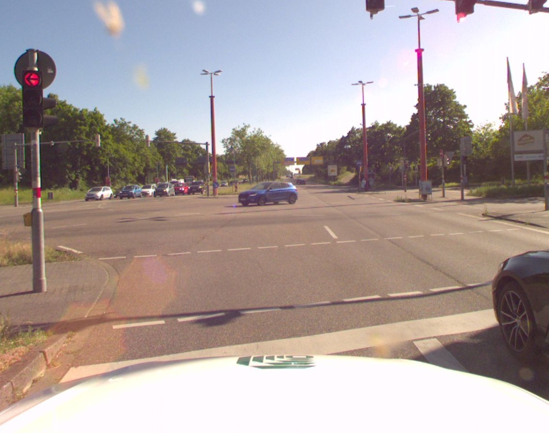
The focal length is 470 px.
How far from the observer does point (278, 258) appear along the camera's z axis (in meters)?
9.51

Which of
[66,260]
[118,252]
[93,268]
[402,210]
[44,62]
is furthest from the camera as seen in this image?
[402,210]

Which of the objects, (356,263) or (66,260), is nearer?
(356,263)

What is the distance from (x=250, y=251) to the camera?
1044 centimetres

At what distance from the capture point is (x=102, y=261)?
949 cm

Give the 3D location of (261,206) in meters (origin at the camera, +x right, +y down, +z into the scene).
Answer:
(-0.74, -0.63, 27.18)

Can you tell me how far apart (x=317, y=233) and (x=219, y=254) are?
411cm

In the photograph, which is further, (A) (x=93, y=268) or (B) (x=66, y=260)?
(B) (x=66, y=260)

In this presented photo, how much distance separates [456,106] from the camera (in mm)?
63927

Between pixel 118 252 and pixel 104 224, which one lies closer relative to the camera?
pixel 118 252

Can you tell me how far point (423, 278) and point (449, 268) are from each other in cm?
108

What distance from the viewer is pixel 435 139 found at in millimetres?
68022

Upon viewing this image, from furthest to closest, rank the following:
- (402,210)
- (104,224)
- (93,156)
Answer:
1. (93,156)
2. (402,210)
3. (104,224)

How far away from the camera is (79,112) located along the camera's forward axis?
62727mm

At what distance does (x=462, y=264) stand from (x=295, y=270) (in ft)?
9.79

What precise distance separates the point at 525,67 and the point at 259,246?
1345 inches

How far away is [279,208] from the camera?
25.3m

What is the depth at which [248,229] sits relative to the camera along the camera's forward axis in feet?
48.7

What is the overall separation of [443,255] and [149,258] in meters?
6.03

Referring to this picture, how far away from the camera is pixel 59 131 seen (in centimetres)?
6223

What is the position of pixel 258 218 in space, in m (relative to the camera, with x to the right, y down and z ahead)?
(-0.63, 0.06, 18.59)

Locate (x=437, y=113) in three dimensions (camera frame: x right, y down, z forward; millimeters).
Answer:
(22149, -13888, 63163)

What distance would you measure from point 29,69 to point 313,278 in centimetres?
515
